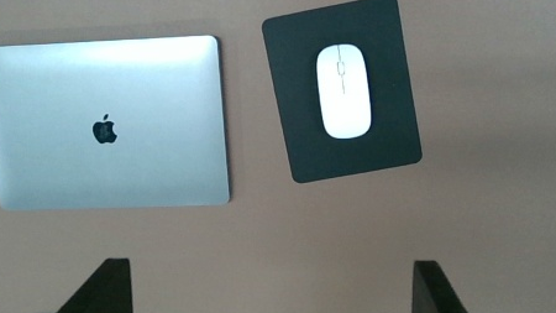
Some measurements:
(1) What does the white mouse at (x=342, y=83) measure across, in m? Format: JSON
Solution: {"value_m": 0.059}
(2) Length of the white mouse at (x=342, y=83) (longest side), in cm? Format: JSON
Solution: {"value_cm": 11.2}
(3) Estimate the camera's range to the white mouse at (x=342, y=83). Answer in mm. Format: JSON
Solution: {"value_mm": 558}
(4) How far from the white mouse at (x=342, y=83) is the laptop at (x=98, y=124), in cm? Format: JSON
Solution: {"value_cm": 30.8}
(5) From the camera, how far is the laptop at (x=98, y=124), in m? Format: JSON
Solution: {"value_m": 0.596}
